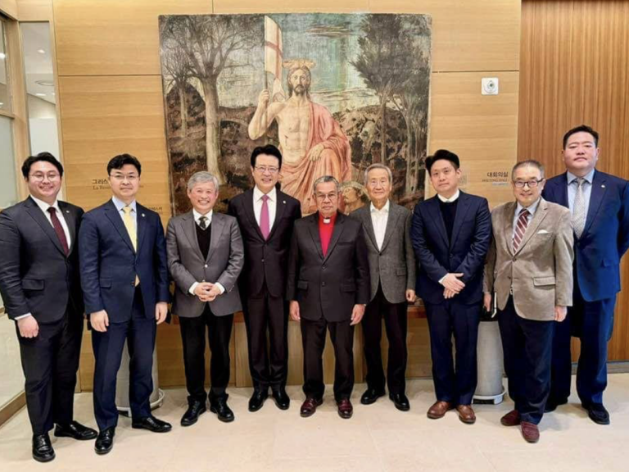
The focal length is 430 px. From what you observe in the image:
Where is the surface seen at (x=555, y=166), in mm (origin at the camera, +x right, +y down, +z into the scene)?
(2359, -677, 4207)

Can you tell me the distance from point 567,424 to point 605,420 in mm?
294

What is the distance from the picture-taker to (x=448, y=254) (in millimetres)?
3204

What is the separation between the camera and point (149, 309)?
3100 mm

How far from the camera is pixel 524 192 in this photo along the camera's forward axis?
297 cm

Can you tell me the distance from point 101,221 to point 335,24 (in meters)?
2.53

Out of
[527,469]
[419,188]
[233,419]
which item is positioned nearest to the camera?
[527,469]

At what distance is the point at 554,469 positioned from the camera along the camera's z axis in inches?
105

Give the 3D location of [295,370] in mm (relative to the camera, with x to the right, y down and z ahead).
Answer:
(-180, 1263, 4044)

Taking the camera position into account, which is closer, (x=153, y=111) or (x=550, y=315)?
(x=550, y=315)

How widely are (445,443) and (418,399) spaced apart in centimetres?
69

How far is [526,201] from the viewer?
118 inches

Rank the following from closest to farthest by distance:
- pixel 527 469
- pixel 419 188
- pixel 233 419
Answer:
pixel 527 469
pixel 233 419
pixel 419 188

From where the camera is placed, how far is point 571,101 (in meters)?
4.16

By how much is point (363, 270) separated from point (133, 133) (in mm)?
2355

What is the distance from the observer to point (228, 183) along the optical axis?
12.7 ft

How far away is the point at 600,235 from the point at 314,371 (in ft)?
7.79

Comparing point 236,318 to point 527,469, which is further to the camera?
point 236,318

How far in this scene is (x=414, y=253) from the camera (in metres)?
3.37

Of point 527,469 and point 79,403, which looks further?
point 79,403

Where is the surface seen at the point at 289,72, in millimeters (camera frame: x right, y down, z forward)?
(-219, -1438, 3798)

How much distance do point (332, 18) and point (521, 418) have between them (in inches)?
140

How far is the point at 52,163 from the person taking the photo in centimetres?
289
